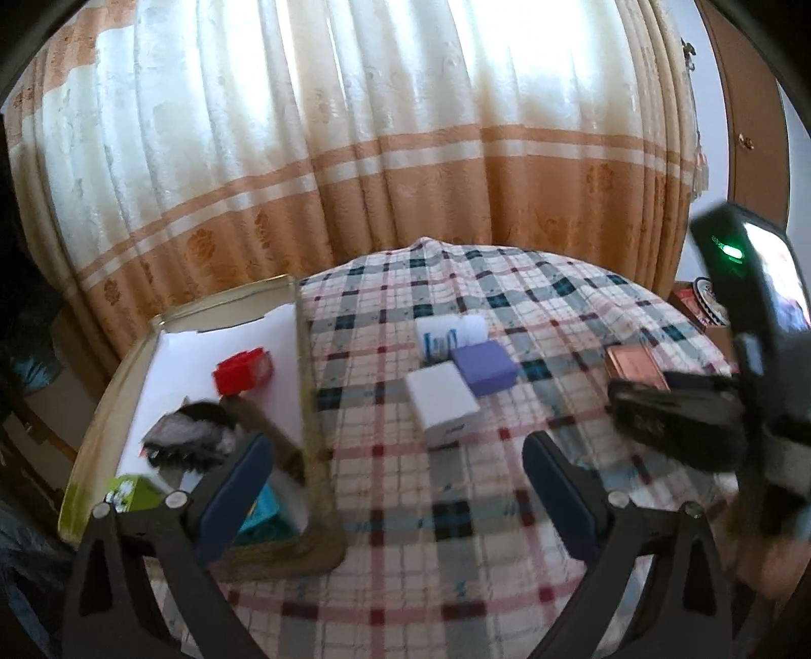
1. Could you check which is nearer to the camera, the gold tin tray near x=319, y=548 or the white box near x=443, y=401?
It looks like the gold tin tray is nearer.
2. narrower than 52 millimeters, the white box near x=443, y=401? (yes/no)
yes
